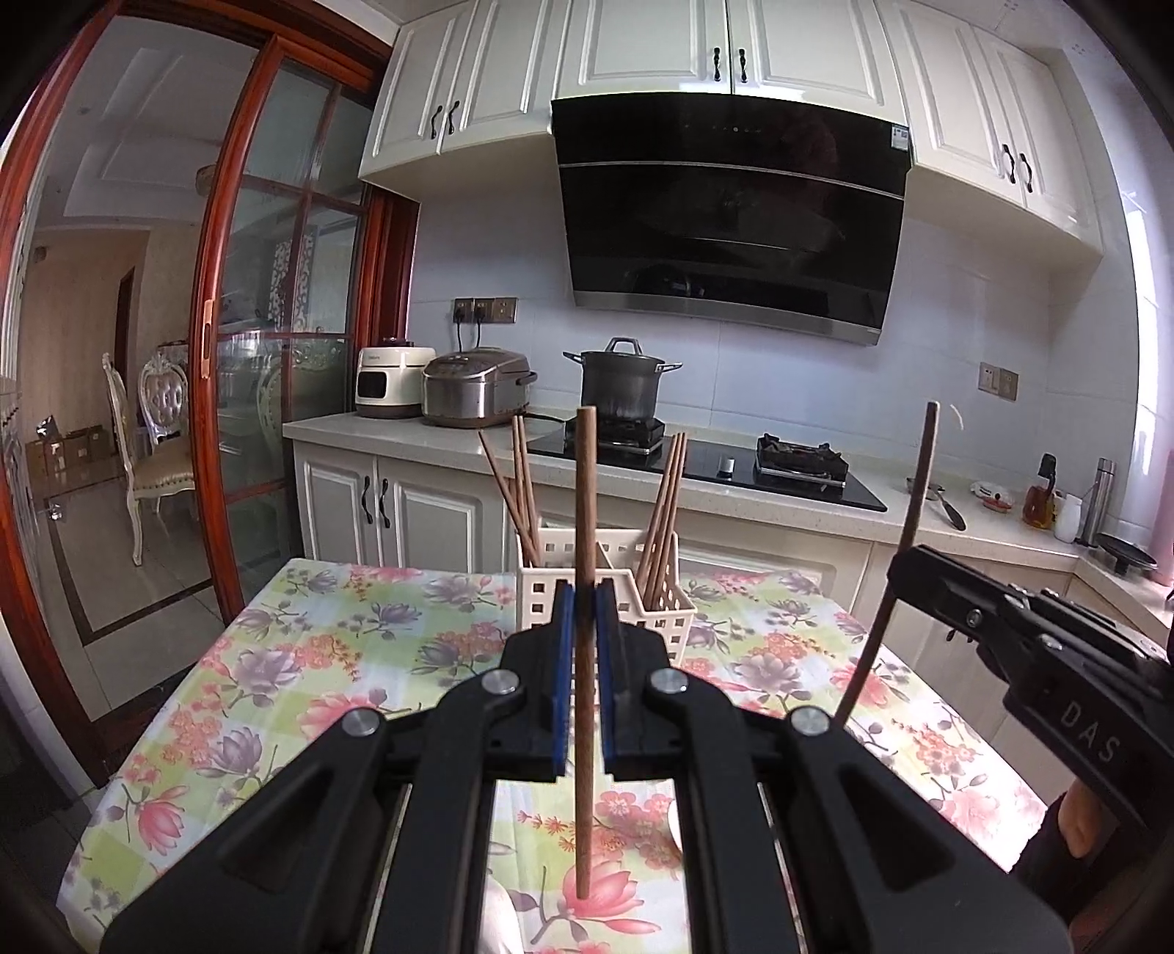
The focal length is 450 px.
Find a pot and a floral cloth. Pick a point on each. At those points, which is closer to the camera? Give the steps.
Pot: at (621, 382), depth ≈ 102.8 cm
Floral cloth: at (332, 637), depth ≈ 41.7 cm
Depths: 41.7 < 102.8
Closer to the camera: floral cloth
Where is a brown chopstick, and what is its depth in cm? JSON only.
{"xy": [527, 548], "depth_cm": 37.7}
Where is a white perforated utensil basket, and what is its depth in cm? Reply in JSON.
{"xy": [621, 548], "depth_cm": 41.6}
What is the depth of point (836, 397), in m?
1.18
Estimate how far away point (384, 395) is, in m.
1.24
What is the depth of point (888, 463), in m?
1.16
